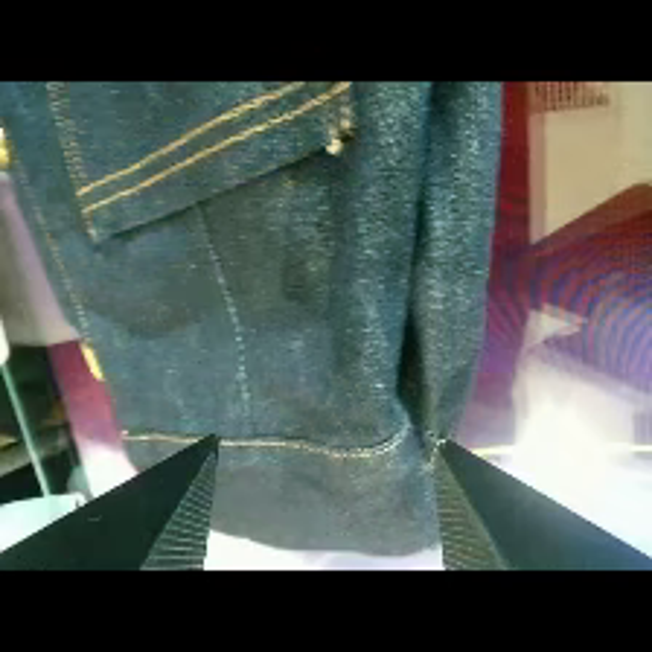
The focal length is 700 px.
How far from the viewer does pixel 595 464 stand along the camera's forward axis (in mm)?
187

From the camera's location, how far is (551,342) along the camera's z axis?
0.601ft

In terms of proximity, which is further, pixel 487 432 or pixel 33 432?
pixel 33 432

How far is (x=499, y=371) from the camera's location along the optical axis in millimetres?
198

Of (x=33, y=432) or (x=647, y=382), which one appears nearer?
(x=647, y=382)

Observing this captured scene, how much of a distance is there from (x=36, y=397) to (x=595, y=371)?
34.9 centimetres

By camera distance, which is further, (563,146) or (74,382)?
(74,382)

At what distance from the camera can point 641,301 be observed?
0.534 feet

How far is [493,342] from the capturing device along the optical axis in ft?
0.643

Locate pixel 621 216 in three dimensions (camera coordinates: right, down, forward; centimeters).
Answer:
(7.2, -2.7, 15.9)

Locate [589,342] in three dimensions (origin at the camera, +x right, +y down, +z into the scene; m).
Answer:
(0.072, 0.001, 0.176)

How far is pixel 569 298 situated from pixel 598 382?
23mm

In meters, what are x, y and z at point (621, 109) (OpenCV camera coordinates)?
(0.069, -0.049, 0.151)

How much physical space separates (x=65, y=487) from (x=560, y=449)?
343 mm

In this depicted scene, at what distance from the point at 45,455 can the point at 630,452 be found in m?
0.361

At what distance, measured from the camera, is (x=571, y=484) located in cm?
19.4

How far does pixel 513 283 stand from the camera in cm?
18.5

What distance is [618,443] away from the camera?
0.180 meters

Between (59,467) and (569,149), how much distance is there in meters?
0.377

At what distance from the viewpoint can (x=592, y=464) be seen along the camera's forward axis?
187 millimetres

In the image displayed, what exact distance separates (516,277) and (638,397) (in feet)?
0.138
